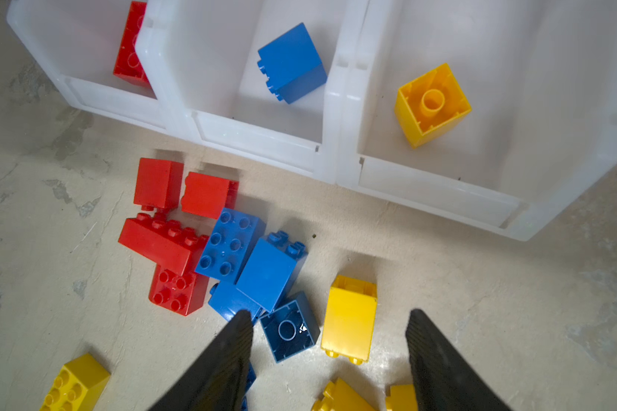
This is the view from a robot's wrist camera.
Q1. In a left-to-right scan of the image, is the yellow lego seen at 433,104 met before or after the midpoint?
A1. after

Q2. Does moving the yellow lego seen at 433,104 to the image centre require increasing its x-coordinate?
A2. no

